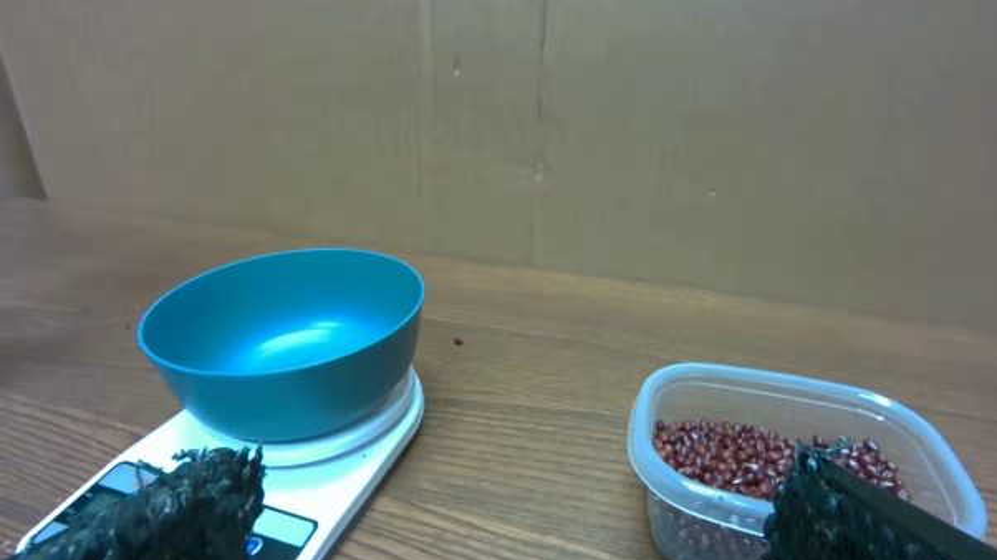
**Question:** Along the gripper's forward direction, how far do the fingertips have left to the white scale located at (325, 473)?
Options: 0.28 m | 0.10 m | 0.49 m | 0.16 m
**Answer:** 0.16 m

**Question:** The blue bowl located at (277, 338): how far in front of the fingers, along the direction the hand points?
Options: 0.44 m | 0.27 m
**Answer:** 0.27 m

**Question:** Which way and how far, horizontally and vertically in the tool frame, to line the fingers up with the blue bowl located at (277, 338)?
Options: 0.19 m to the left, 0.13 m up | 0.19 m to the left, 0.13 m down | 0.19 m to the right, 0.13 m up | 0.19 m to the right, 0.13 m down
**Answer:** 0.19 m to the left, 0.13 m down

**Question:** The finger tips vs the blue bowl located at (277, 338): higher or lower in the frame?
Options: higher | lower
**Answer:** lower

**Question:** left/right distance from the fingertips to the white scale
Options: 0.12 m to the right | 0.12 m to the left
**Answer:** 0.12 m to the left

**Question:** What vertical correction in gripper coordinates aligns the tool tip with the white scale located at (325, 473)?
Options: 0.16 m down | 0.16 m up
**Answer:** 0.16 m down

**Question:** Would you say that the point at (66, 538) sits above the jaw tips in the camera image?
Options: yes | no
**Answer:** no

